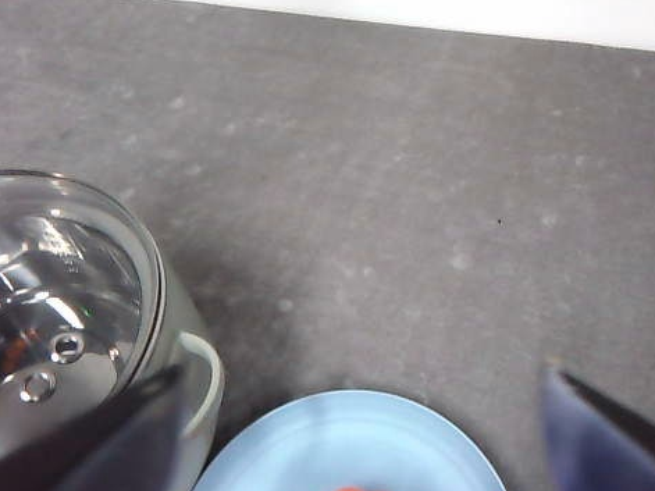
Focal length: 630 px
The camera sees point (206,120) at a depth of 66.0 centimetres.
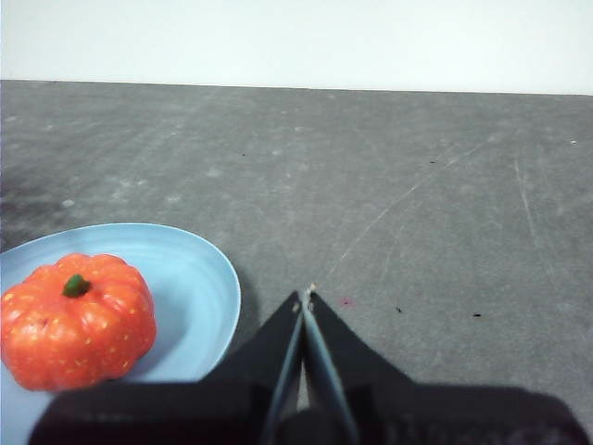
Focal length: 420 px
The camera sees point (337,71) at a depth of 72.6 centimetres.
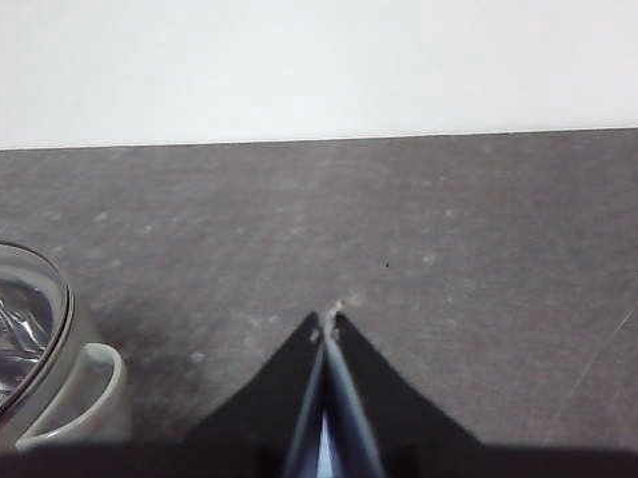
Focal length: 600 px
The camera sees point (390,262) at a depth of 58.1 centimetres.
